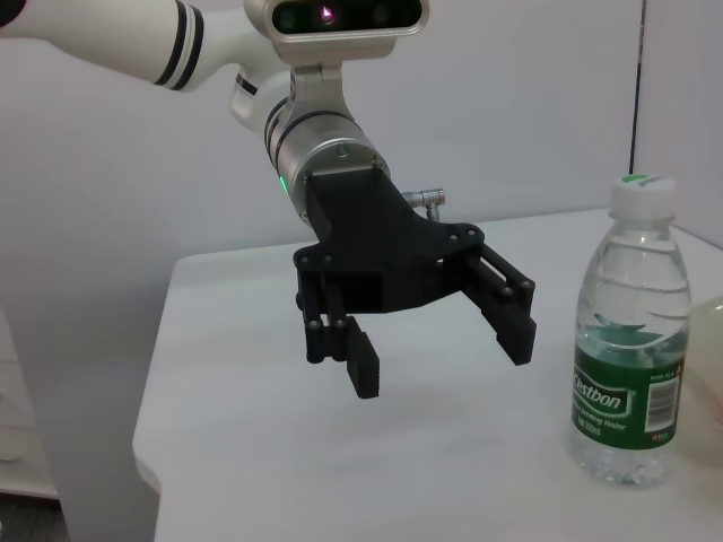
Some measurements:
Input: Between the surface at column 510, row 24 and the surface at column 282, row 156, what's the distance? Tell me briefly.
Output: It comes to 531 mm.
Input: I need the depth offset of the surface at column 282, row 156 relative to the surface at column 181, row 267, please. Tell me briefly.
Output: Something like -418 mm.
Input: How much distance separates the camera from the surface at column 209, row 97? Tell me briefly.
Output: Roughly 784 mm from the viewpoint.
